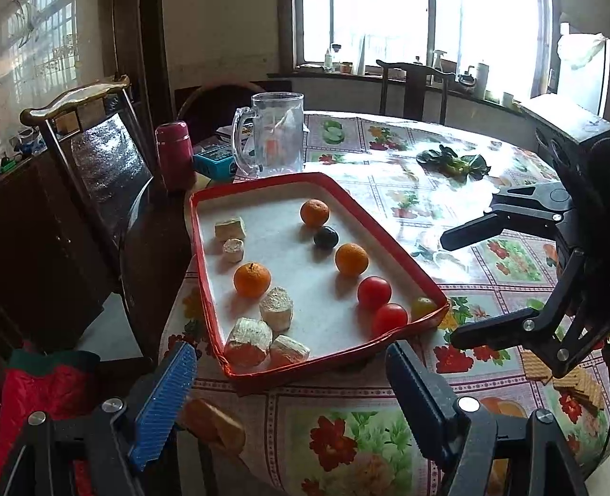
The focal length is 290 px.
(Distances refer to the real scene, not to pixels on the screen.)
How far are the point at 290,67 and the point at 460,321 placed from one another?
1770mm

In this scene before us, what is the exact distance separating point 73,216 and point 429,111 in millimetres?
1861

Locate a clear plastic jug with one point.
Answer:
(276, 134)

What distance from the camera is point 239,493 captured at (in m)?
0.597

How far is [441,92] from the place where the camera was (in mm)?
1432

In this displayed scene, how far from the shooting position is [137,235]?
1.381 feet

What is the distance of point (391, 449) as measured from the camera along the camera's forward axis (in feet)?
0.551

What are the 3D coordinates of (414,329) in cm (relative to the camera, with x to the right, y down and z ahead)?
(9.4, 6.8, 23.1)

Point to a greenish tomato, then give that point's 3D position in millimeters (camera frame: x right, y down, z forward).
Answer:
[422,307], at (107, 52, 247)

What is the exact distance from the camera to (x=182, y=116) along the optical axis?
173.0 cm

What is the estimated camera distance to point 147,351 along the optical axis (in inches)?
10.23

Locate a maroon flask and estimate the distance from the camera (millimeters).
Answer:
(174, 156), 497 millimeters

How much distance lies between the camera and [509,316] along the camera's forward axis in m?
0.130

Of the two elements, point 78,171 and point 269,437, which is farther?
point 78,171

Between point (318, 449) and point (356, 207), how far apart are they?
28.7cm

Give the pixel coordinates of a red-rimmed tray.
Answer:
[286,244]

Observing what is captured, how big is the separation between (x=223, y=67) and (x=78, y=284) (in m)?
1.509

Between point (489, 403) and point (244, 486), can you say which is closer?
point (489, 403)

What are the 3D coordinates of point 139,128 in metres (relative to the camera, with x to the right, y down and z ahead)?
(-0.522, -0.393, 0.779)

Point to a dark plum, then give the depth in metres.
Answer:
(325, 238), 0.333 metres

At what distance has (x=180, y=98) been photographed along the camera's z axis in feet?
5.579

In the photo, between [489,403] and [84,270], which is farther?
[84,270]
